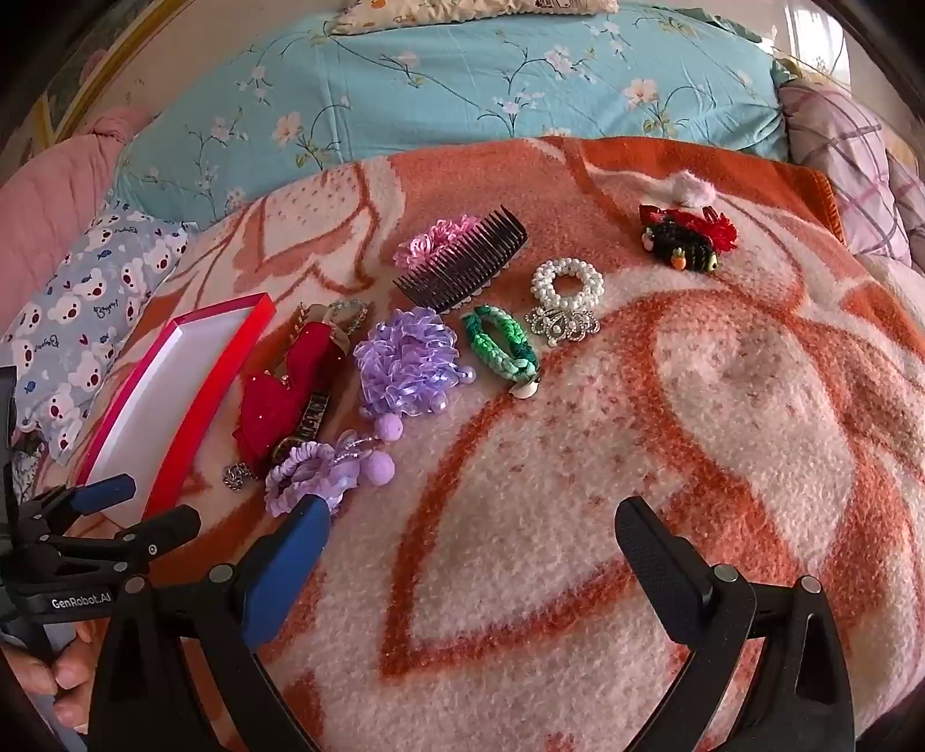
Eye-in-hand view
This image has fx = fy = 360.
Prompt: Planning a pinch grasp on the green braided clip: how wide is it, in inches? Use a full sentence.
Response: Side to side, the width of the green braided clip is about 1.3 in.

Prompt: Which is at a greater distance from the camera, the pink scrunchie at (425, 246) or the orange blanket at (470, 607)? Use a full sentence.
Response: Comparing how far the pink scrunchie at (425, 246) and the orange blanket are from the camera, the farther is the pink scrunchie.

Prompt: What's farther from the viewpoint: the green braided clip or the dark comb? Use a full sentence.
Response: In terms of distance to the camera, between the green braided clip and the dark comb the larger belongs to the dark comb.

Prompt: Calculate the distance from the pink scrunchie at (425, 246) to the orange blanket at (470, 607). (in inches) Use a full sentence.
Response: Taking depth into account, the pink scrunchie at (425, 246) and the orange blanket at (470, 607) are 11.7 in apart.

